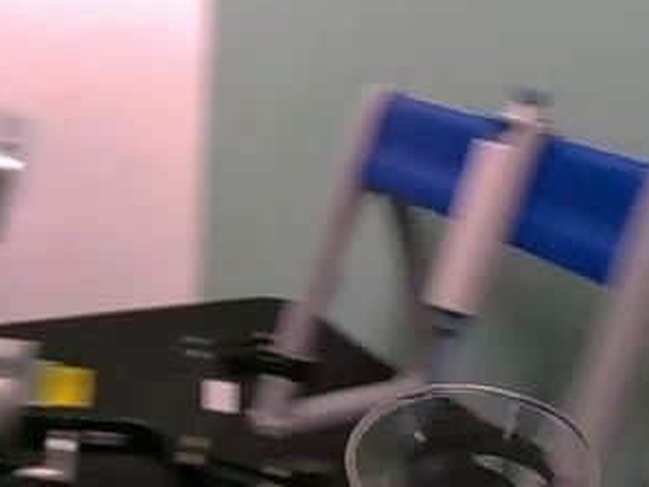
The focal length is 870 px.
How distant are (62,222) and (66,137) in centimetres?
11.0

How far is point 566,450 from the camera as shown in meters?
0.162

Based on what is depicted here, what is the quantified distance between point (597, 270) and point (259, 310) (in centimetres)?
53.9

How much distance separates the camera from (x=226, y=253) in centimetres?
113.1

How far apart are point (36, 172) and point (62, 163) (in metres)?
0.032

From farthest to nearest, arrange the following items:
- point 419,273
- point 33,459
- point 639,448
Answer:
point 419,273
point 639,448
point 33,459

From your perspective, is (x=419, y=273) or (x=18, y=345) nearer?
(x=18, y=345)

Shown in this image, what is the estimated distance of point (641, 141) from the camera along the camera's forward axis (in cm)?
54.5

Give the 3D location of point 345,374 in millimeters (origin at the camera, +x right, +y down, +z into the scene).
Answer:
(21, 121, 802)

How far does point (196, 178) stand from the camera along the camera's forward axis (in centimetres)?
118.4

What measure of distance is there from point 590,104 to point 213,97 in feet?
2.137

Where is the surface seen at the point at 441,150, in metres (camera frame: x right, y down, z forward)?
(0.079, -0.062, 0.571)

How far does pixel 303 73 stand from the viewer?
0.929 metres

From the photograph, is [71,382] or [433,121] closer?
[71,382]

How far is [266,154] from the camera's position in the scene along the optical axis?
3.332 ft

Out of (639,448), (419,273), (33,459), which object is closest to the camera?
(33,459)

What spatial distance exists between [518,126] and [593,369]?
145 millimetres

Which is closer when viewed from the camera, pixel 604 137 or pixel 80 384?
pixel 80 384

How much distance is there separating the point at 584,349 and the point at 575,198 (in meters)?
0.179

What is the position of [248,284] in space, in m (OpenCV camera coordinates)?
(-0.089, 0.050, 1.078)

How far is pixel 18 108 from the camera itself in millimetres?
1063

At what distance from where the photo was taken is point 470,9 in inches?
26.91

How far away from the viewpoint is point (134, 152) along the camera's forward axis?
1136 mm
